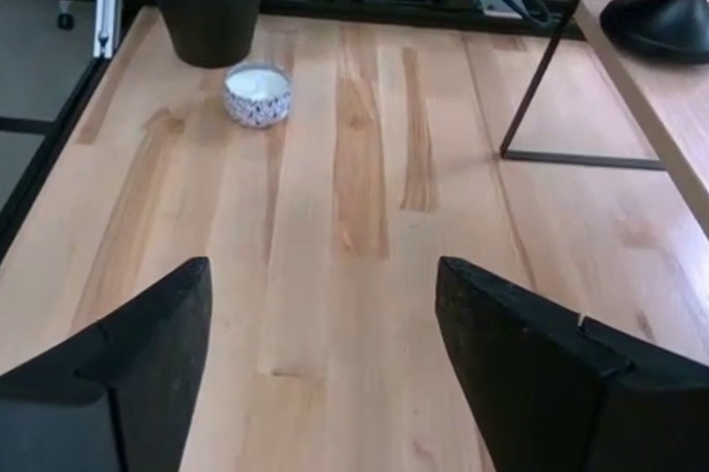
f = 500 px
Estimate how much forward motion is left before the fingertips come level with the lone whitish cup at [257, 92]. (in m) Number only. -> 0.34
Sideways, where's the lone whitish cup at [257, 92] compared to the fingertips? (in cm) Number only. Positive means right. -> -4
